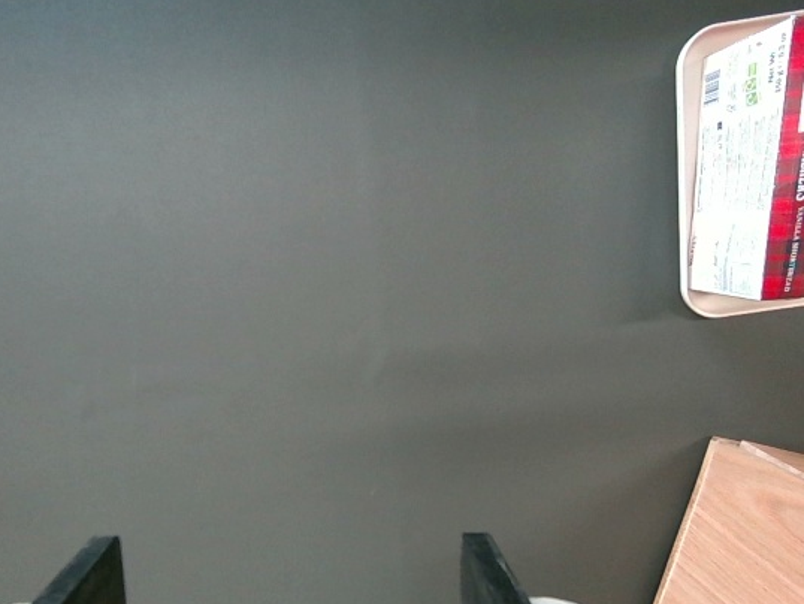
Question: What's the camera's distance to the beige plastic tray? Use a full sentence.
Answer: The estimated depth of the beige plastic tray from the camera is 19 inches.

